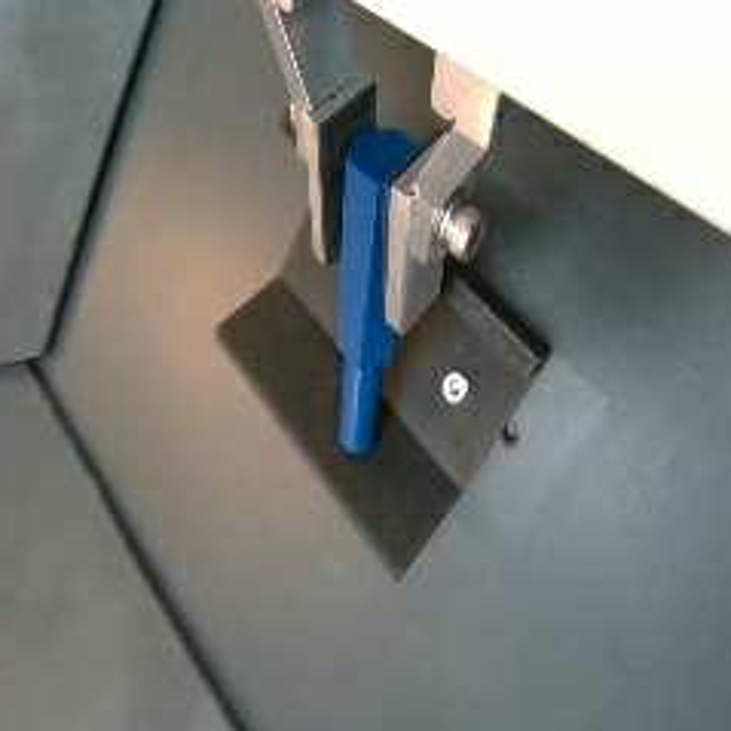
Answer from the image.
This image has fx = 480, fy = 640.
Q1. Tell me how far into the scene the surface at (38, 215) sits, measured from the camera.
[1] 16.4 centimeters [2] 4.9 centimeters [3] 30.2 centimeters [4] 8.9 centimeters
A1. 3

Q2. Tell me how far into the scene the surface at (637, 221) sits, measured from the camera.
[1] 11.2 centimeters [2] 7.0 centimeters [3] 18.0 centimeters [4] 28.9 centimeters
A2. 3

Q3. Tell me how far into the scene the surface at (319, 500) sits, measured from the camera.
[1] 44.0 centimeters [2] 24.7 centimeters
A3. 2

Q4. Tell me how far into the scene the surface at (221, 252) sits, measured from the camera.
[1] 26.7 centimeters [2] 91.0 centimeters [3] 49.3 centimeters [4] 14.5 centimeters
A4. 1

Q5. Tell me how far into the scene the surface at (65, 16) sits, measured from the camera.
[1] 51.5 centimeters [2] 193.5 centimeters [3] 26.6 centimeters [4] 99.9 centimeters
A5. 3

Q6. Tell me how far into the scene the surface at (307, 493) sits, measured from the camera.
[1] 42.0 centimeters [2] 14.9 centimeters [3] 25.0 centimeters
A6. 3

